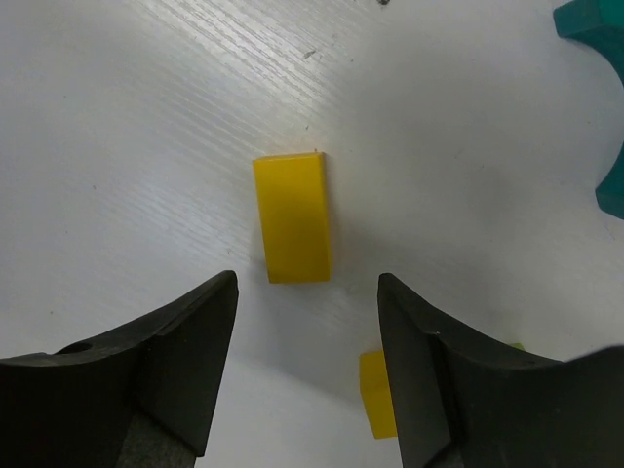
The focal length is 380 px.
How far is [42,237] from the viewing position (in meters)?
0.17

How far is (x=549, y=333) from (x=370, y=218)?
94mm

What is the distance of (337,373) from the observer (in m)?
0.18

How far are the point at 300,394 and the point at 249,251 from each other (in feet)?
0.26

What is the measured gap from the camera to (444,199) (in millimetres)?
149

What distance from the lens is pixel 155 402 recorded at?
78mm

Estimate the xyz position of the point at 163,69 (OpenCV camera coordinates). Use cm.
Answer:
(-5.9, -6.0, 14.1)

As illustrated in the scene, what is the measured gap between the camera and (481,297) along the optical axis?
0.530 feet

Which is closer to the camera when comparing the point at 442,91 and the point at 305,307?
the point at 442,91

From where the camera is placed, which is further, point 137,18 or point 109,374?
point 137,18

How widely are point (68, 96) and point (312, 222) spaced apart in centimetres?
10.7

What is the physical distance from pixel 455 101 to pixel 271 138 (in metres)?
0.07

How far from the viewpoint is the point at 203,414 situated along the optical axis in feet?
0.35

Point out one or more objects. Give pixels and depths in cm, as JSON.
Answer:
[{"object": "smaller yellow block", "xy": [375, 395], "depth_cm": 15.4}, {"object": "teal arch", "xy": [597, 44], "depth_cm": 12.2}]

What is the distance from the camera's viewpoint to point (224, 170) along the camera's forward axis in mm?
152

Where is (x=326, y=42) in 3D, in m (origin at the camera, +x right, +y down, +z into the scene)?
(0.002, -0.066, 0.134)

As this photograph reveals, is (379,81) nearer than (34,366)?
No

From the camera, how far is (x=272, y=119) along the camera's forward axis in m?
0.14
